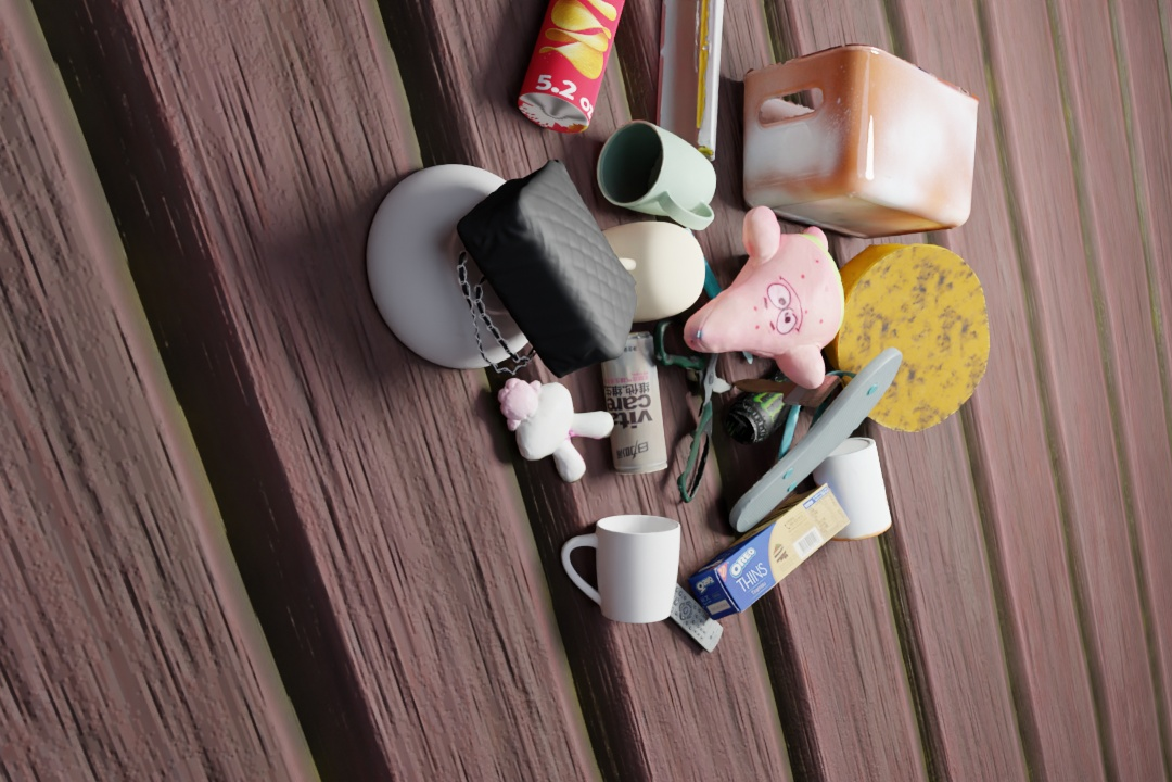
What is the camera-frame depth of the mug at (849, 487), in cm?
119.8
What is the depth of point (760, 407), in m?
1.101
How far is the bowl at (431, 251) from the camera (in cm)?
85.0
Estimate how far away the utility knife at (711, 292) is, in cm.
108.9
